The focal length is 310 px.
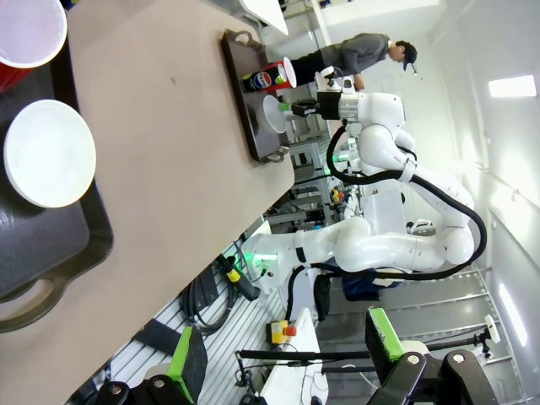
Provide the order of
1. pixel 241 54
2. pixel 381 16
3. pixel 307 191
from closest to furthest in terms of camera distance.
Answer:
pixel 241 54, pixel 307 191, pixel 381 16

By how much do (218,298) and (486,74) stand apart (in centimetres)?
383.0

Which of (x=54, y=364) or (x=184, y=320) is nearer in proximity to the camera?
(x=54, y=364)

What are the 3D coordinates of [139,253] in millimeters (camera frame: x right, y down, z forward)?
(-188, 67, 412)

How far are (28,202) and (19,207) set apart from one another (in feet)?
0.041

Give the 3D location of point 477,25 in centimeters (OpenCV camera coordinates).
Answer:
(249.2, -218.0, 259.3)

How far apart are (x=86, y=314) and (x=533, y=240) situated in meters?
3.662

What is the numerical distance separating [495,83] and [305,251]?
338.0 cm

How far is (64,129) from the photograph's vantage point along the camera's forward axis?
27.8 centimetres

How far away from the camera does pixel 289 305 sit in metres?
1.180

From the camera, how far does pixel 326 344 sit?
359.0cm

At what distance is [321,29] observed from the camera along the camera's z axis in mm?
3192

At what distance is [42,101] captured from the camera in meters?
0.238

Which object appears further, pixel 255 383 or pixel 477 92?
pixel 477 92

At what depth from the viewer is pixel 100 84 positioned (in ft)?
1.214

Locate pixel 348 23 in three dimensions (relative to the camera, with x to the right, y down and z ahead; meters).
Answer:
(1.066, -2.504, 3.557)

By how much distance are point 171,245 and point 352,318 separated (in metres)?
3.757

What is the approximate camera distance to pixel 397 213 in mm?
2294

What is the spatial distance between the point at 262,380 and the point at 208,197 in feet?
2.281

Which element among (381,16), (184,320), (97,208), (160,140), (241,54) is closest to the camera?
(97,208)

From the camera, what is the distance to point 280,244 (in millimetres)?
1009

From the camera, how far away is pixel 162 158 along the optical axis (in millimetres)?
486

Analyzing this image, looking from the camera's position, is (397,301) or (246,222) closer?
(246,222)
